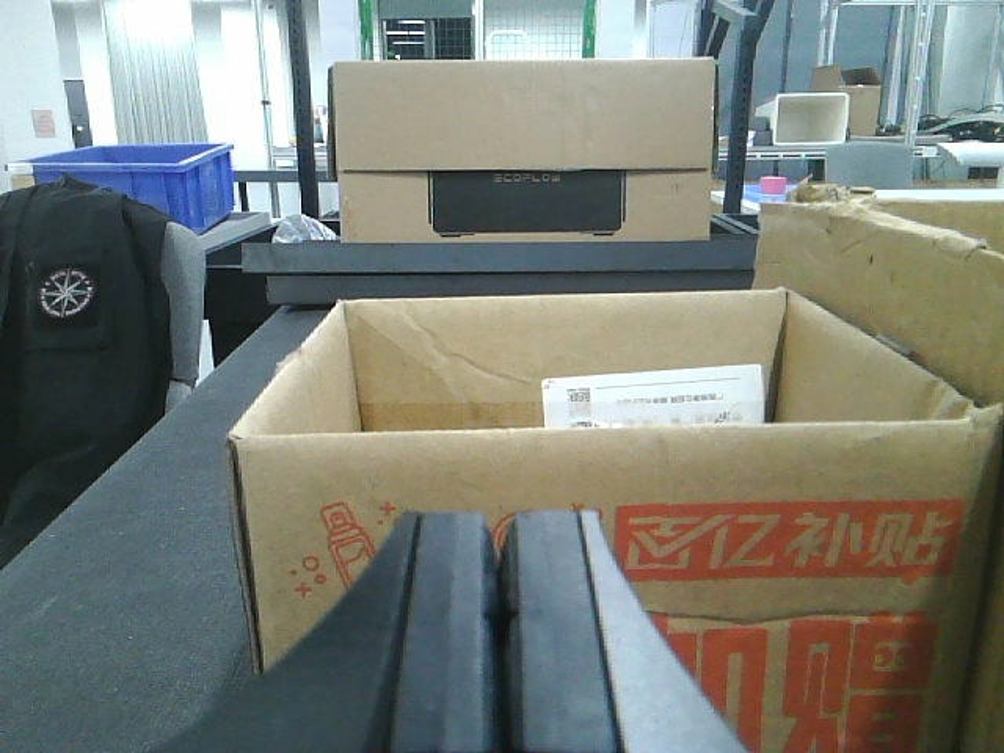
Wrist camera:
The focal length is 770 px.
So which is further, the white label or the jacket?

Of the white label and the jacket, the more distant from the viewpoint is the jacket.

Does the dark panel measure less than 10 centimeters from side to side? (yes/no)

Yes.

What's the distance to the dark panel from the camera position?

Looking through the camera, the dark panel is about 96.3 centimeters away.

What's farther from the viewpoint: the dark ledge or the torn plain box?

Comparing how far the dark ledge and the torn plain box are from the camera, the farther is the dark ledge.

